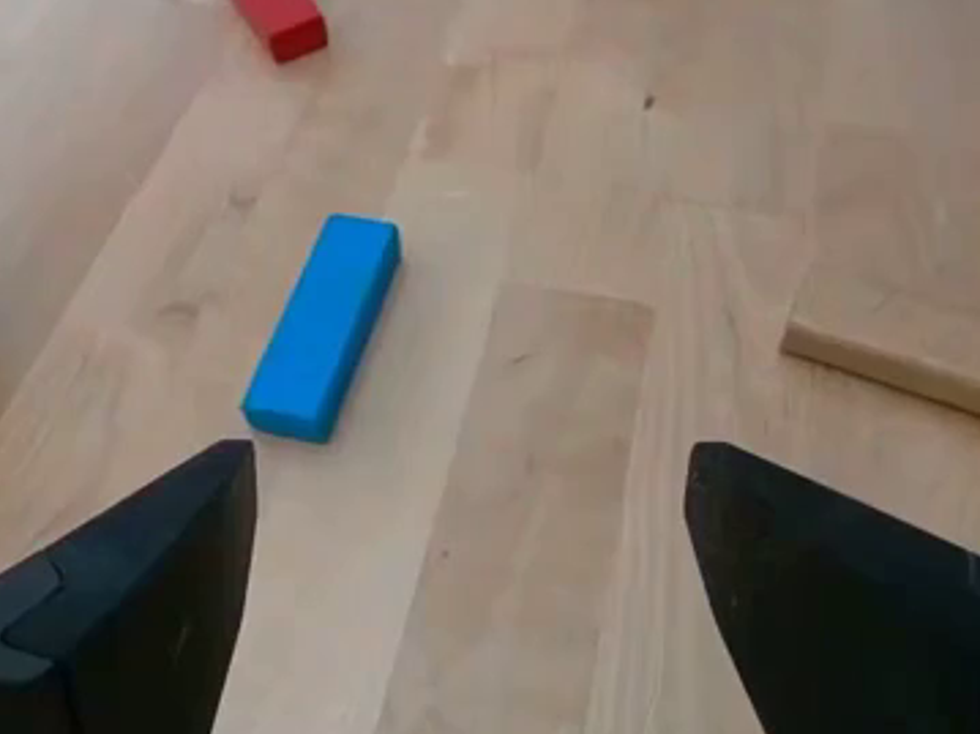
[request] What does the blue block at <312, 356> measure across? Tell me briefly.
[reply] roughly 0.026m
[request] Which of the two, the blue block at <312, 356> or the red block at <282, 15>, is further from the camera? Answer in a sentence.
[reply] The red block is more distant.
